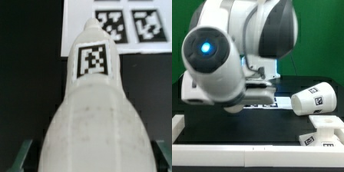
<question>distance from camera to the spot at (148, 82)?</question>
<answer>The camera is 15.8 centimeters from the spot at (148, 82).</answer>
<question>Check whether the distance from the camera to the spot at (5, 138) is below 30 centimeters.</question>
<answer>Yes.</answer>
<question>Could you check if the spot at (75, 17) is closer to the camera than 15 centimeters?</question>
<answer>No.</answer>
